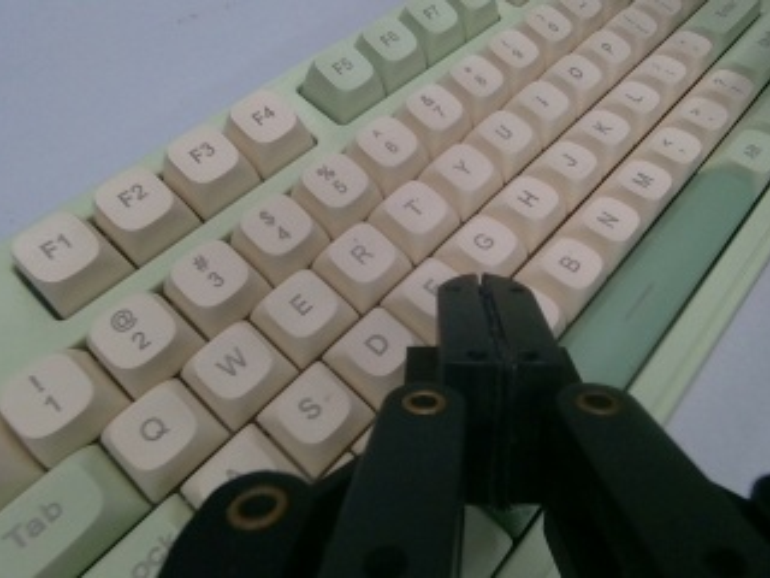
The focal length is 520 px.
Not the length, the width: how wide is the key at x=70, y=266? [centimeters] Format: JSON Answer: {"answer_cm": 1.6}
Hey, which is nearer the camera, the key at x=70, y=266 or the keyboard? Format: JSON Answer: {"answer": "key"}
